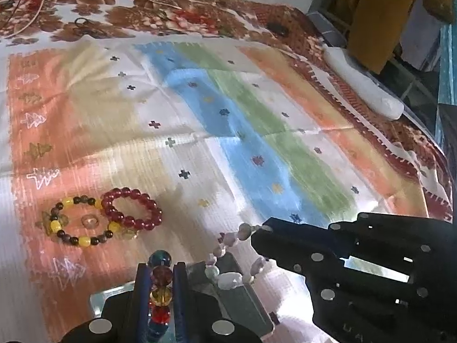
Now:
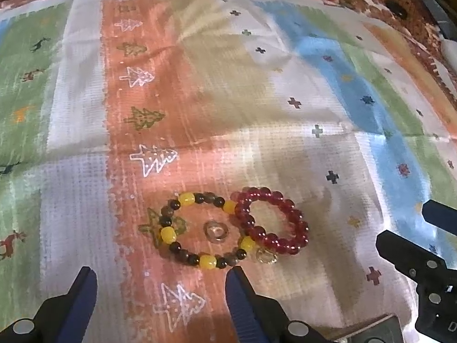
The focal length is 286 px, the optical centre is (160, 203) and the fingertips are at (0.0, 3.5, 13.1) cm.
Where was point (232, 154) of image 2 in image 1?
[100, 167]
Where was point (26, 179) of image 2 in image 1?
out of view
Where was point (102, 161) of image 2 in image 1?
[8, 182]
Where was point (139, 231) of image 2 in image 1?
[35, 226]
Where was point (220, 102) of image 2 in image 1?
[94, 132]
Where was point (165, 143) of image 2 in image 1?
[51, 165]
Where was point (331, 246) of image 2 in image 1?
[183, 222]
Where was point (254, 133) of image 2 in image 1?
[116, 150]
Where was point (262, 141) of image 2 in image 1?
[124, 156]
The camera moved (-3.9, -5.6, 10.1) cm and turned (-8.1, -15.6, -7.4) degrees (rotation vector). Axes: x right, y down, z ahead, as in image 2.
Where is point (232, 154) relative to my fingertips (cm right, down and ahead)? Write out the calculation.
Match in image 1: (100, 167)
Lens distortion: too large to triangulate
Estimated depth ≈ 27.2 cm
Right of the camera ≈ 7.1 cm
Down from the camera ≈ -4.9 cm
From the fingertips = (right, down, depth) - fingertips = (7.1, -4.9, 27.2) - (0.0, 3.5, 13.1) = (7.1, -8.4, 14.1) cm
Between the fingers? no
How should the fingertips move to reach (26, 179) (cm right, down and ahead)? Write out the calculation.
Match in image 1: out of view, so can't triangulate
Estimated depth ≈ 24.7 cm
Right of the camera ≈ -12.6 cm
Down from the camera ≈ -2.2 cm
From the fingertips = (right, down, depth) - fingertips = (-12.6, -2.2, 24.7) - (0.0, 3.5, 13.1) = (-12.6, -5.7, 11.6) cm
Between the fingers? no
